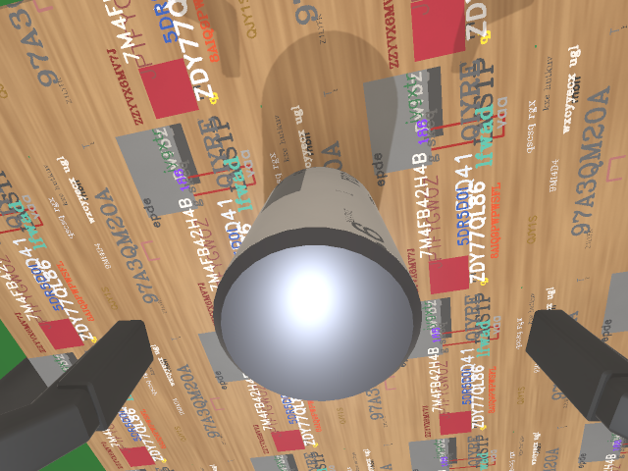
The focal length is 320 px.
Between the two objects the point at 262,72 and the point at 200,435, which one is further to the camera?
the point at 200,435

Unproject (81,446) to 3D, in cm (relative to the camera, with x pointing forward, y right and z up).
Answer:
(130.8, -95.4, -86.9)

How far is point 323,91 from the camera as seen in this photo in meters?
0.181

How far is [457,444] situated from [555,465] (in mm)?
98

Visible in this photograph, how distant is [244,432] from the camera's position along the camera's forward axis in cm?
29.3

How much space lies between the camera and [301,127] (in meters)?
0.188

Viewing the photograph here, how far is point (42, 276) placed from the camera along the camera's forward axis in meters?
0.234

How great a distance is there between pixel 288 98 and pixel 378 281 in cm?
12.8

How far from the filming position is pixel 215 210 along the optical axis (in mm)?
210

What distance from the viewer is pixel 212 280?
0.231 meters

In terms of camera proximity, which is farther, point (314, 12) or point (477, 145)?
point (477, 145)

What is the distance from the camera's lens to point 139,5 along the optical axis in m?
0.167

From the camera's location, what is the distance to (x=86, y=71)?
18.0 centimetres

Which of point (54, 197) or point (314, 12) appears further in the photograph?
point (54, 197)

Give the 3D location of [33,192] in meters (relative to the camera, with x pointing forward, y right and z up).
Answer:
(0.209, -0.184, 0.028)

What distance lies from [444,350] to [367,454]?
137 mm

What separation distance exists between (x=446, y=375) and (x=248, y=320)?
21.7 centimetres
